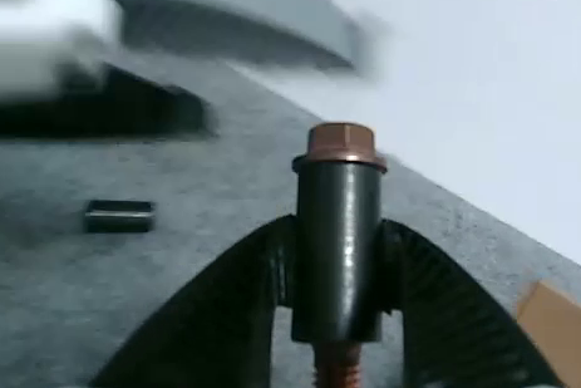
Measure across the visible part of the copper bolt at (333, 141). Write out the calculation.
True span ≈ 1.6 cm
Opposite edges: (307, 138), (376, 148)
Span in the image = √((376 − 307)² + (148 − 138)²) = 70 px
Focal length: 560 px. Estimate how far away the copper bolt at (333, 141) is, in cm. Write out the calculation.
Distance from the camera = focal length × true span ÷ span in the image = 560 × 1.6 ÷ 70 = 12.8 cm
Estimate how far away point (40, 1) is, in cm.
7.8
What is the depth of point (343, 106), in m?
0.535
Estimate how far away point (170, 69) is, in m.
0.523
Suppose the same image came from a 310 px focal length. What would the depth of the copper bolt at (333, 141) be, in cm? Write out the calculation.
Distance from the camera = focal length × true span ÷ span in the image = 310 × 1.6 ÷ 70 = 7.1 cm
